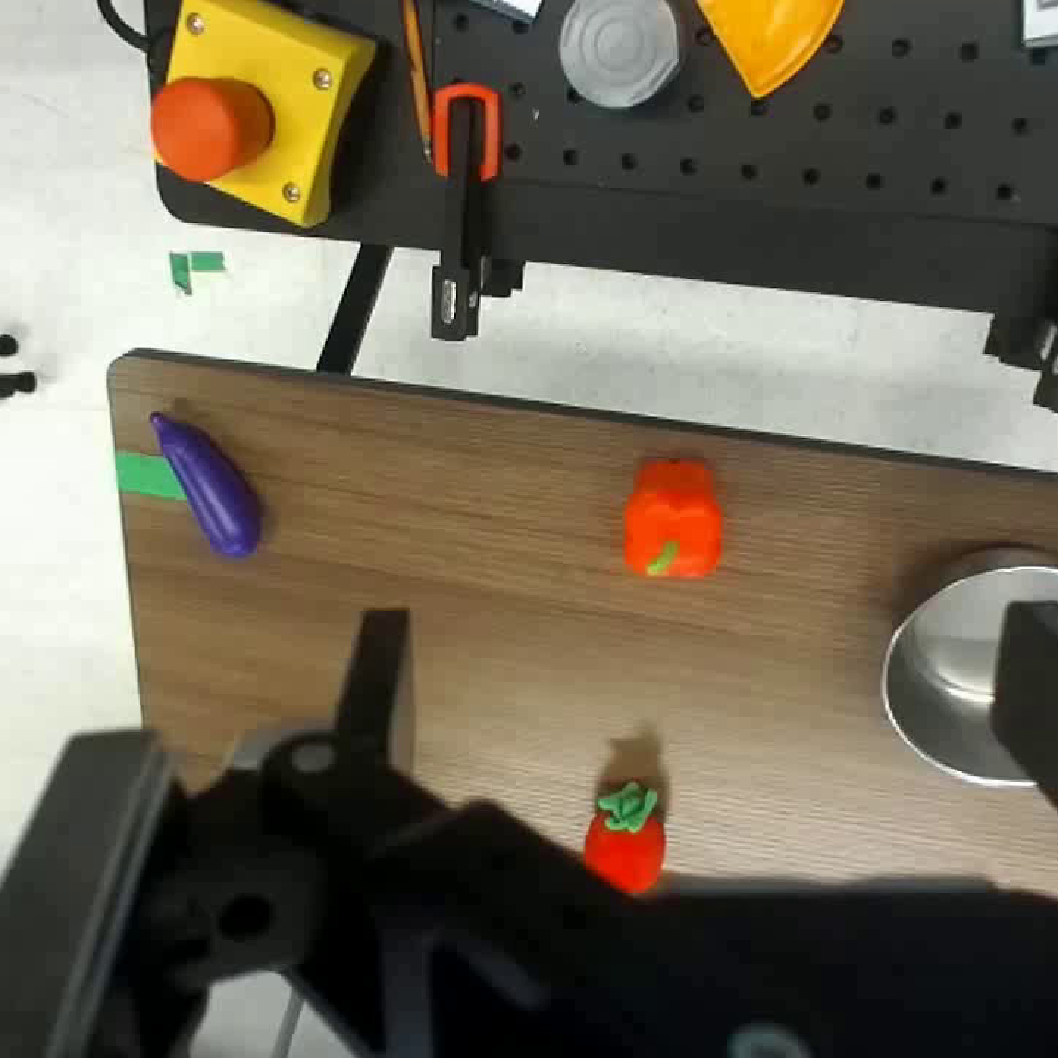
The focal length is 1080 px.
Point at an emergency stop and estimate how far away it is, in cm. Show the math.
Pixel: (266, 109)
Endpoints: (163, 80), (341, 130)
Size in the image = sqrt((341 - 163)^2 + (130 - 80)^2) = 185 px
Actual size: about 7.2 cm
Depth = focal length * actual size / size in the image = 1080 * 7.2 / 185 = 42.0 cm
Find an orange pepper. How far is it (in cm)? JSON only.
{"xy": [672, 517], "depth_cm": 49.0}
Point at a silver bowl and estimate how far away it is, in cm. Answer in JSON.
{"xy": [913, 691], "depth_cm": 55.9}
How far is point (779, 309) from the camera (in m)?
1.184
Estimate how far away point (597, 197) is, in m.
0.487
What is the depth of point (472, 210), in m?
0.483
